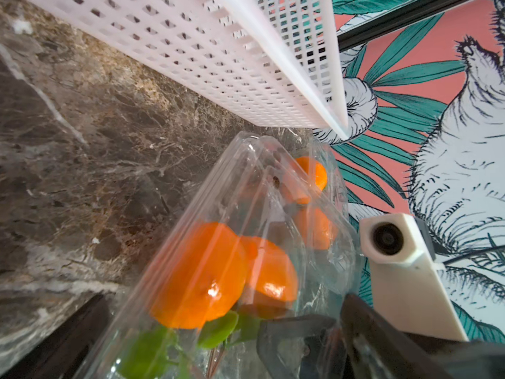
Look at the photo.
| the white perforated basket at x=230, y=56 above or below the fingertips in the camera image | above |
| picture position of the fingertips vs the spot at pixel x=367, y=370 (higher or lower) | higher |
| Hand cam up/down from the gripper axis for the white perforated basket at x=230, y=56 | up |
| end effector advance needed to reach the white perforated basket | 0.09 meters |
